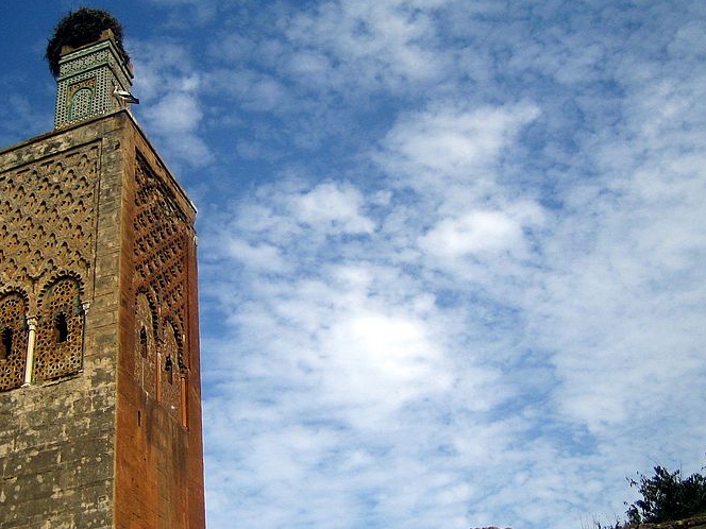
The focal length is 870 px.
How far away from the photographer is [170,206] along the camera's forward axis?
48.6ft

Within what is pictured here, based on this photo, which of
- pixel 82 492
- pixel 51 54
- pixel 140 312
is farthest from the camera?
pixel 51 54

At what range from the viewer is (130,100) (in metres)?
15.1

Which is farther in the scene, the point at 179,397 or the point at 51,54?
the point at 51,54

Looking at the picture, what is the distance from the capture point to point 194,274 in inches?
592

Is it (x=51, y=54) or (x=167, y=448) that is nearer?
(x=167, y=448)

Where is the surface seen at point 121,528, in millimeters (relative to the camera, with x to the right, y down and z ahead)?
(-2793, 3192, 10344)

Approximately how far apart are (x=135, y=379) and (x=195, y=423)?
1.88 m

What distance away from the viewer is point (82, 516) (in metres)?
10.4

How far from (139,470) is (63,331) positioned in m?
2.35

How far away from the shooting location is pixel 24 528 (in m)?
10.6

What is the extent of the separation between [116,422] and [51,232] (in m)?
3.65

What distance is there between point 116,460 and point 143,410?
3.90 feet

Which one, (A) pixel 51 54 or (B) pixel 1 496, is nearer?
(B) pixel 1 496

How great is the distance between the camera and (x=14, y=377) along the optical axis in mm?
11922

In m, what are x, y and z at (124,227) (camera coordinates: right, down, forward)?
(-3.36, -0.54, 12.66)

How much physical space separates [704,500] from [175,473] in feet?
42.0

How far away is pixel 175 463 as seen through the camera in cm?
1231

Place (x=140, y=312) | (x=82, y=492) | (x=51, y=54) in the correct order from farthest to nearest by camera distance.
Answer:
1. (x=51, y=54)
2. (x=140, y=312)
3. (x=82, y=492)

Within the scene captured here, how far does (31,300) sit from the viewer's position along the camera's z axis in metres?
12.6

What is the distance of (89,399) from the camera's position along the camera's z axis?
36.8ft

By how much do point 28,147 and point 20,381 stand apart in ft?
14.2

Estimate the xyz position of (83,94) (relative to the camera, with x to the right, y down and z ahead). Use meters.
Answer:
(-4.83, -3.06, 15.42)
